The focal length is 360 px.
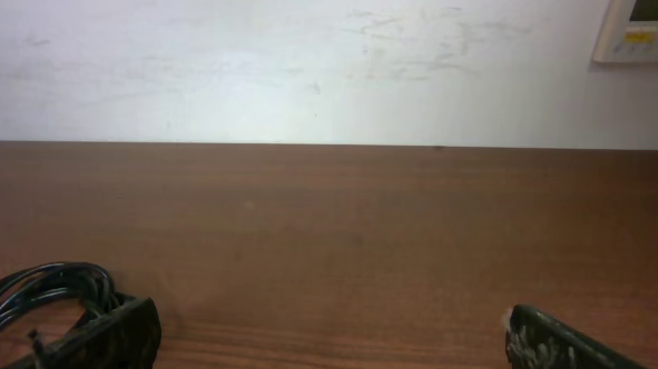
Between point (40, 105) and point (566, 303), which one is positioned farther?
point (40, 105)

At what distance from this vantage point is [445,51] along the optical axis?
1.778 ft

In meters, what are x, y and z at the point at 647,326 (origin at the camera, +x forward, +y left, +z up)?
(0.289, -0.262, -0.117)

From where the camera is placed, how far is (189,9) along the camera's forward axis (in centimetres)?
54.8

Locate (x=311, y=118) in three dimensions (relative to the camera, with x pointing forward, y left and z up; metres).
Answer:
(0.614, 0.030, 0.112)

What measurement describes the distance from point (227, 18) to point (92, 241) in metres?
0.364

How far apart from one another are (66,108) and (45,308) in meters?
0.456

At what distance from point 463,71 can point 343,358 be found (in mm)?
461

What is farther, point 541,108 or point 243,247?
point 541,108

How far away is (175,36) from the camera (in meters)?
0.569

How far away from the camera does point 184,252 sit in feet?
1.276

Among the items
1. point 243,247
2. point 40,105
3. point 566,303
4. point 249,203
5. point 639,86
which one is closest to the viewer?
point 566,303

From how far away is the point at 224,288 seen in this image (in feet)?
1.118

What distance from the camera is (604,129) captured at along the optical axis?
0.574 meters

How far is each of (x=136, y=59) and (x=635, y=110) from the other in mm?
803

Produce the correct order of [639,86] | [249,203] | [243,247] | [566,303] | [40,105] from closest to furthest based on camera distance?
[566,303]
[243,247]
[249,203]
[639,86]
[40,105]

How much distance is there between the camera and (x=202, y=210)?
1.512 feet

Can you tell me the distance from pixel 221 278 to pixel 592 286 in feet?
1.158

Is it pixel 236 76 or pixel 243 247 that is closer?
pixel 243 247

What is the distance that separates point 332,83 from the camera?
22.94 inches

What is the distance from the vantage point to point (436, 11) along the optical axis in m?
0.518

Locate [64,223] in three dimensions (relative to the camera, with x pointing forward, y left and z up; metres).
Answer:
(0.443, 0.323, -0.048)

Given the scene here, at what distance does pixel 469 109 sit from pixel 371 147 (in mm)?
170
